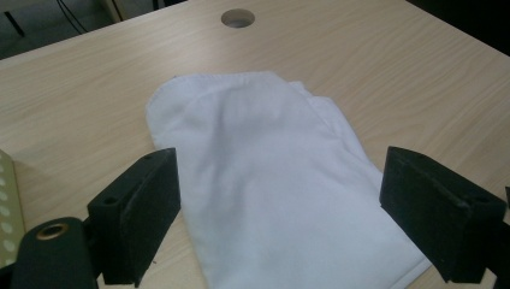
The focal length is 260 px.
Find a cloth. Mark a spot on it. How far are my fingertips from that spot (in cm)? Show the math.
Where the fingertips would meet: at (277, 162), depth ≈ 11.4 cm
Cloth: at (271, 157), depth ≈ 23.2 cm
Forward = object depth − fingertip depth = 23.2 − 11.4 = 11.8 cm
Right of the fingertips ≈ 0.5 cm
Down from the fingertips ≈ 0.4 cm
Distance = √(forward² + right² + down²) = √(11.8² + 0.5² + 0.4²) = 11.8 cm
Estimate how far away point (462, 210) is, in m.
0.063
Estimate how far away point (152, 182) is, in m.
0.077
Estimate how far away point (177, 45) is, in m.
0.345
